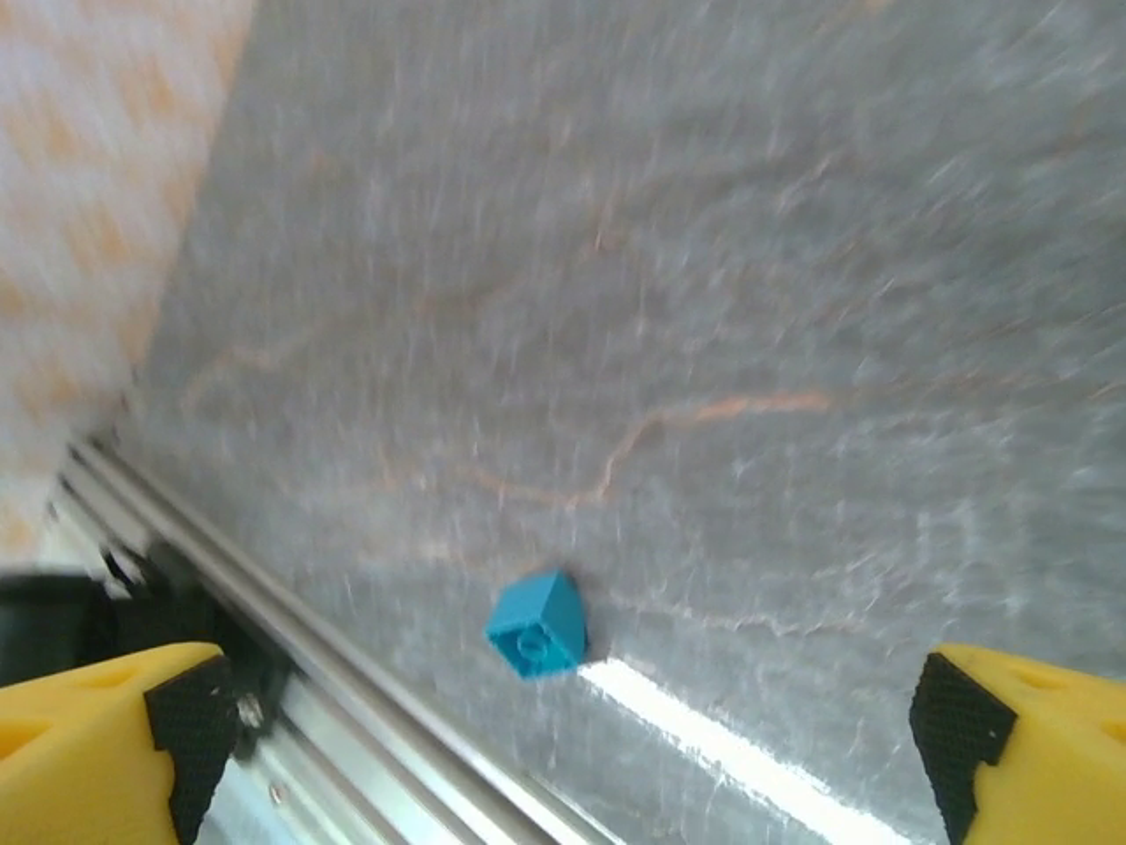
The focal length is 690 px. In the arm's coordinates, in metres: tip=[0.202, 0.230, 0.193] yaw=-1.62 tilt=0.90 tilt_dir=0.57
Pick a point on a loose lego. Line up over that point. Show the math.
Loose lego: at (537, 624)
Where the gripper would land: (877, 619)
Offset right in the image ≈ -0.130 m
Offset up in the image ≈ -0.004 m
Image right, in the arm's axes = (cos(yaw), sin(yaw)) = (cos(-1.62), sin(-1.62)) = (-0.049, -0.999)
Image up, in the arm's axes = (-sin(yaw), cos(yaw)) = (0.999, -0.049)
Move = offset right × image right + offset up × image up = -0.130 × (-0.049, -0.999) + (-0.004) × (0.999, -0.049) = (0.002, 0.130) m
Target = tip + move = (0.202, 0.230) + (0.002, 0.130) = (0.204, 0.360) m
Length of the move = √(0.002² + 0.130²) = 0.130 m
Already lined up (within 0.02 m)? 0.130 ≥ 0.02, so no
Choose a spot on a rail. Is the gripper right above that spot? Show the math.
Rail: at (336, 659)
Where the gripper would land: (877, 619)
Offset right in the image ≈ -0.291 m
Offset up in the image ≈ -0.029 m
Image right, in the arm's axes = (cos(yaw), sin(yaw)) = (cos(-1.62), sin(-1.62)) = (-0.049, -0.999)
Image up, in the arm's axes = (-sin(yaw), cos(yaw)) = (0.999, -0.049)
Move = offset right × image right + offset up × image up = -0.291 × (-0.049, -0.999) + (-0.029) × (0.999, -0.049) = (-0.015, 0.292) m
Target = tip + move = (0.202, 0.230) + (-0.015, 0.292) = (0.187, 0.522) m
Length of the move = √((-0.015)² + 0.292²) = 0.292 m
Lined up (within 0.02 m)? 0.292 ≥ 0.02, so no
